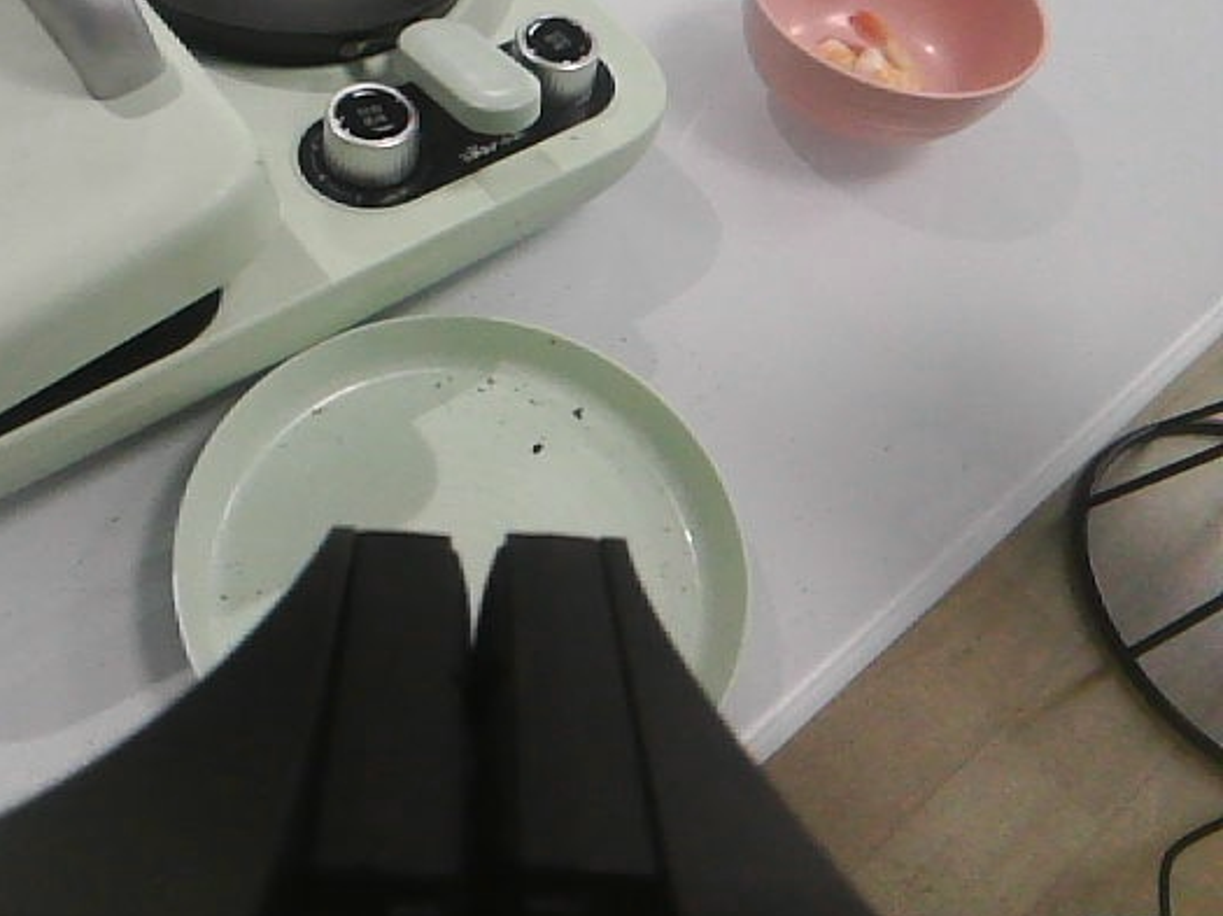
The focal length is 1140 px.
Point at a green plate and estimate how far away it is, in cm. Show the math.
Pixel: (469, 430)
Edges: (187, 487), (732, 514)
Apparent span = √((732 - 187)² + (514 - 487)²) = 546 px
True span ≈ 18.3 cm
Distance from the camera = focal length × true span / apparent span = 1140 × 18.3 / 546 = 38.2 cm
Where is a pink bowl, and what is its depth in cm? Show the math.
Pixel: (960, 10)
Edges: (744, 24), (1044, 24)
Apparent span = 1044 - 744 = 300 px
True span ≈ 13.5 cm
Distance from the camera = focal length × true span / apparent span = 1140 × 13.5 / 300 = 51.3 cm
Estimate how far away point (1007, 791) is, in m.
1.16
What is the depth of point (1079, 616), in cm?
128.9
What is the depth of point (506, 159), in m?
0.42
